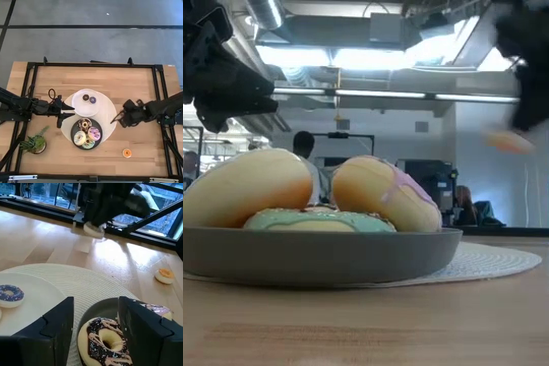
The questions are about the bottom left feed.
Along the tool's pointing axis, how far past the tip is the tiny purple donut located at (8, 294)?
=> approx. 0.134 m
